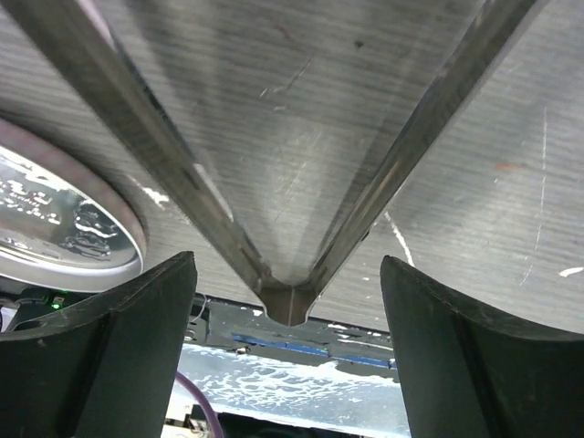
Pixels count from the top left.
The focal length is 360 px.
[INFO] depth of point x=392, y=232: 6.1 inches
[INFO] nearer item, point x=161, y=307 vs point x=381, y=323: Point x=161, y=307
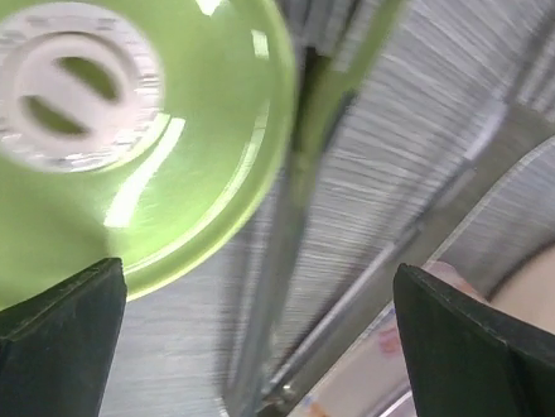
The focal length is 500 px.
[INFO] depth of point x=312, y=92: 6.4 inches
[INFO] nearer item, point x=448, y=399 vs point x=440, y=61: Point x=448, y=399
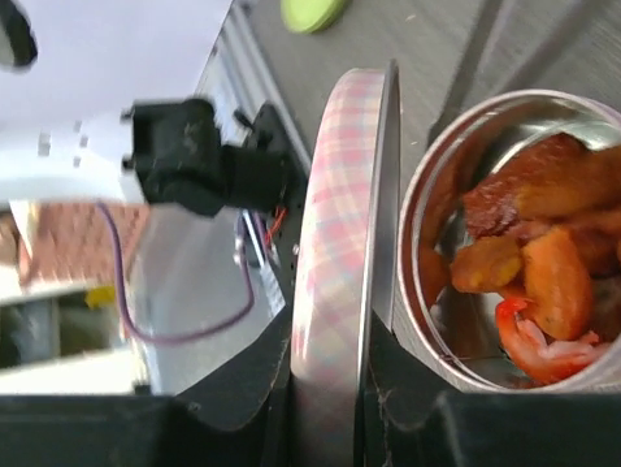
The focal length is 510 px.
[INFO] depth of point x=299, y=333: 3.5 inches
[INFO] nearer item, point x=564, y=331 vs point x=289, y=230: Point x=564, y=331
